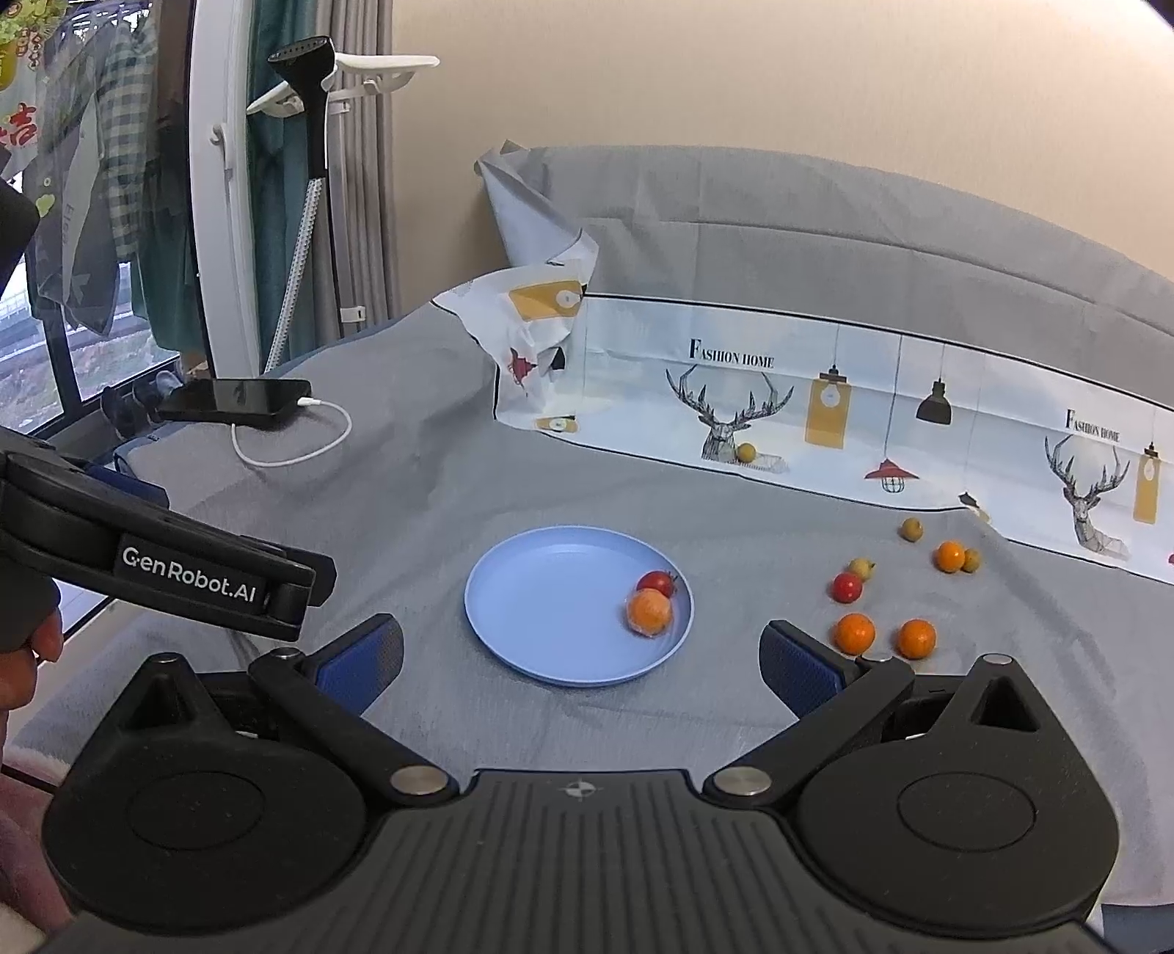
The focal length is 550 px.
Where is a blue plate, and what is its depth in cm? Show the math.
Pixel: (544, 597)
Edges: (465, 606), (692, 606)
Span in the image = 692 - 465 = 227 px
True span ≈ 19.3 cm
Distance = focal length · true span / span in the image = 550 · 19.3 / 227 = 46.8 cm
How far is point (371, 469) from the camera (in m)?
0.510
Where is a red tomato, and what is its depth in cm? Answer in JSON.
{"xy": [845, 588], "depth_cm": 48.5}
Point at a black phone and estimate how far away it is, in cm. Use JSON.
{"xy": [254, 402], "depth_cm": 43.0}
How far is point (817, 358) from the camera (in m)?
0.720
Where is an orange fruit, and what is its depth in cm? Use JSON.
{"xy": [853, 634], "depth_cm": 42.8}
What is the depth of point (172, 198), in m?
1.122
